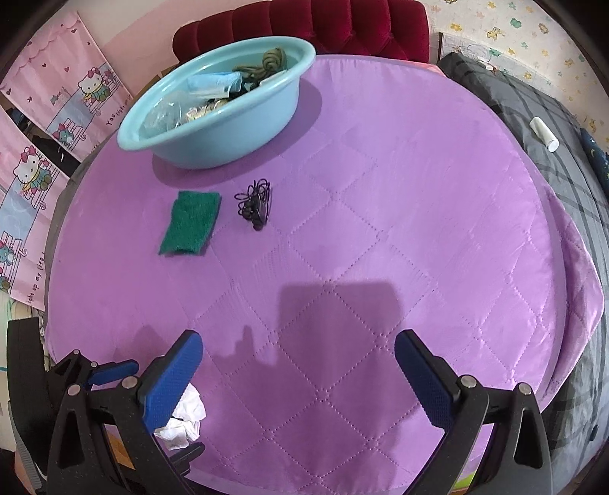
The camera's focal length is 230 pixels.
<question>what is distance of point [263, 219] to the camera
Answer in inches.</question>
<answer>roughly 8.4 in</answer>
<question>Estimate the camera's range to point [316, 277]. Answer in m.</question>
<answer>roughly 0.190 m</answer>
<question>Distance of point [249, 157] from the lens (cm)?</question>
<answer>roughly 25.4 cm</answer>
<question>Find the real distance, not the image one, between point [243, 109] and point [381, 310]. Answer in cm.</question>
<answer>roughly 19.9 cm</answer>
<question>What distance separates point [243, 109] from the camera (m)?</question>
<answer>roughly 0.162 m</answer>
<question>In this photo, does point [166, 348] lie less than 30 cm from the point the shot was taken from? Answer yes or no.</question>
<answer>yes</answer>
